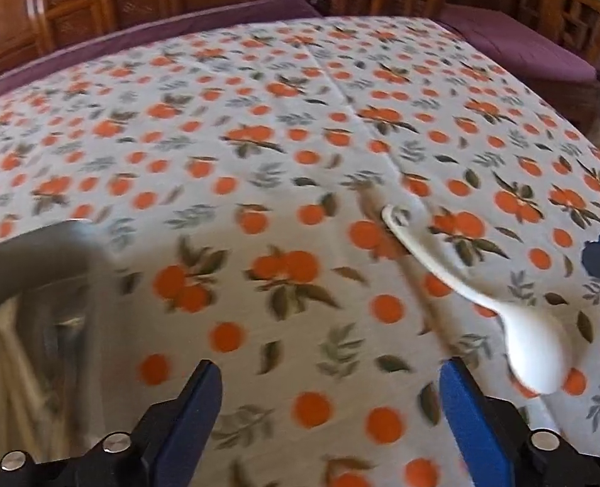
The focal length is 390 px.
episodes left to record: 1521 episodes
ok so the spot at pixel 598,139 and the spot at pixel 435,122, which one is further away from the camera in this shot
Tell me briefly. The spot at pixel 598,139 is the farther one.
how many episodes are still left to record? 1521 episodes
closest to cam between the metal tray at 31,252 and the spot at pixel 525,48? Tell me briefly. The nearer one is the metal tray at 31,252.
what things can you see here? white ladle, grey container with utensils, fruit-print tablecloth, purple cushions, wooden furniture, gripper fingers, a dark thing at the right edge
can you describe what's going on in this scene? a gripper is held over a table covered with a white cloth printed with orange fruit and leaves. a white ladle with a hooked handle lies on the right, and a grey container with some utensils in it is on the left. there's purple cushioned seating and wooden furniture in the background.
Camera-to-spot at pixel 560,476 range? Tell me briefly. 55mm, roughly.
Need depth of the spoon at 490,303 from the camera. Tell me briefly. Depth: 222mm.
